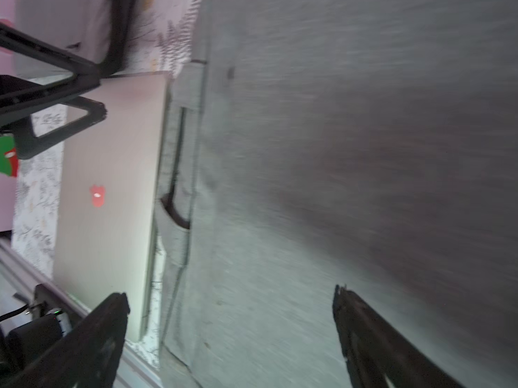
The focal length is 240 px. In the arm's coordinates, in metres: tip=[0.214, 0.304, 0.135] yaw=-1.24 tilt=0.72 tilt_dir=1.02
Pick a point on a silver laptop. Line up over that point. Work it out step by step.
Silver laptop: at (105, 244)
Going straight down, the gripper lands at: (278, 268)
Error right in the picture: about -0.276 m
Error up in the picture: about -0.026 m, ignoring height (the point only appears above the landing spot because of the viewpoint)
Picture right, in the arm's axes = (cos(yaw), sin(yaw)) = (cos(-1.24), sin(-1.24)) = (0.325, -0.946)
Picture up, in the arm's axes = (-sin(yaw), cos(yaw)) = (0.946, 0.325)
Move = error right * picture right + error up * picture up = -0.276 * (0.325, -0.946) + (-0.026) * (0.946, 0.325) = (-0.114, 0.253) m
Target = tip + move = (0.214, 0.304) + (-0.114, 0.253) = (0.100, 0.557) m
Distance to move = sqrt((-0.114)^2 + 0.253^2) = 0.277 m
Already lined up (within 0.02 m)? 0.277 >= 0.02, so no
